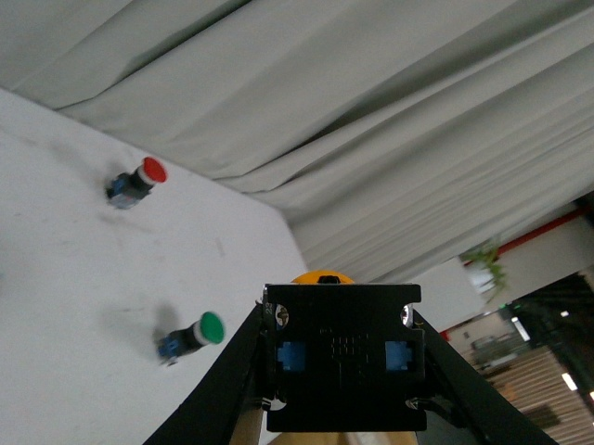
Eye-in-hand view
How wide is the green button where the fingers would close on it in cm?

Somewhere near 3cm.

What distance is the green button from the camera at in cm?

Somewhere near 41cm.

